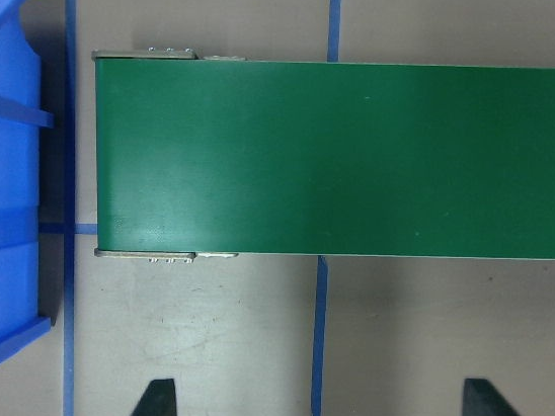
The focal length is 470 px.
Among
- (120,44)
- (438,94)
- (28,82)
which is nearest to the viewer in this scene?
(438,94)

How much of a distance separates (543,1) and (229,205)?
1.117 feet

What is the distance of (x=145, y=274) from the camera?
0.443 m

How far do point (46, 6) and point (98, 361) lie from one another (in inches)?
13.02

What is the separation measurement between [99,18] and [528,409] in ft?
1.792

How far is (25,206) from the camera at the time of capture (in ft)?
1.348

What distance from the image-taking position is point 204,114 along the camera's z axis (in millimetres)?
365

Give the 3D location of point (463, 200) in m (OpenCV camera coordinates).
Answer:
(0.146, -0.006, 0.367)

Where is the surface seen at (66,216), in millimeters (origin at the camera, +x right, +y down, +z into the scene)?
(-196, 8, 440)

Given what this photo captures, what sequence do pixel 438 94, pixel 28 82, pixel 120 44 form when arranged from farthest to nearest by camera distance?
pixel 120 44, pixel 28 82, pixel 438 94

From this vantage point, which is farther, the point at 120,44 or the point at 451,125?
the point at 120,44

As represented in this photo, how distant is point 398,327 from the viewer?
44.3 centimetres

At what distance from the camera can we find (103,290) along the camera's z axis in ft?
1.457

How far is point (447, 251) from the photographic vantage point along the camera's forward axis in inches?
14.49

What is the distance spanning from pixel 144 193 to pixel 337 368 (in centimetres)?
24.4

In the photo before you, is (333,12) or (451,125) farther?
(333,12)

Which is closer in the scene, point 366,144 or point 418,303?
point 366,144

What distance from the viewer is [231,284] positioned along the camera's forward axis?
0.443 metres

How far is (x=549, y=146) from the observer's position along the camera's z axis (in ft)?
1.201

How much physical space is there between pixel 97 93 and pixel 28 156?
0.099 metres

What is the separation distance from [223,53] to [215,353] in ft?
0.920

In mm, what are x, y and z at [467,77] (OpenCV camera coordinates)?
(147, -101, 362)

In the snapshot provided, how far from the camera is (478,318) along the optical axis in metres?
0.442
